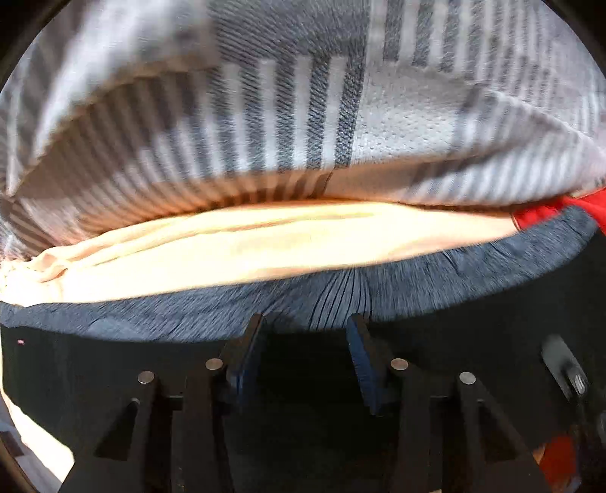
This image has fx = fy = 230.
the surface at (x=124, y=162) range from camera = 4.1 inches
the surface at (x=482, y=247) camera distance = 6.1 inches
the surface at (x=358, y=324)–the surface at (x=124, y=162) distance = 6.5 inches
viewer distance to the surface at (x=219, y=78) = 3.0 inches
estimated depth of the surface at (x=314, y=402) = 4.5 inches
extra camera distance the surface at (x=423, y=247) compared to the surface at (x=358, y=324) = 1.9 inches
